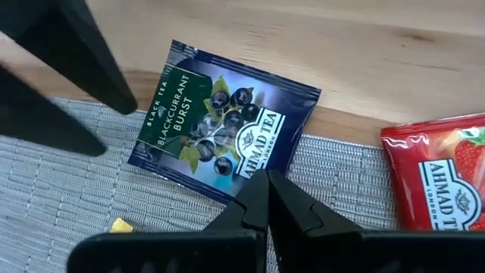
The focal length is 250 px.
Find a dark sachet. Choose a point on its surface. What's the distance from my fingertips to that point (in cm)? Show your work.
Where the fingertips would meet: pixel (269, 177), depth: about 10.9 cm
Dark sachet: pixel (228, 114), depth: about 11.0 cm
Ahead = object depth - fingertip depth = 11.0 - 10.9 = 0.1 cm
Right of the fingertips: about -1.8 cm
Down from the fingertips: about -2.8 cm
Total distance = sqrt(ahead^2 + right^2 + down^2) = sqrt(0.1^2 + (-1.8)^2 + (-2.8)^2) = 3.3 cm
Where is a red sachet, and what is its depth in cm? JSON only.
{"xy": [435, 149], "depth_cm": 9.0}
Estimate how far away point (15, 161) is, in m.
0.14
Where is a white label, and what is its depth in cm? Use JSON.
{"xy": [453, 201], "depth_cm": 8.6}
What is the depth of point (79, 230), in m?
0.12
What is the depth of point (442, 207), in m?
0.09
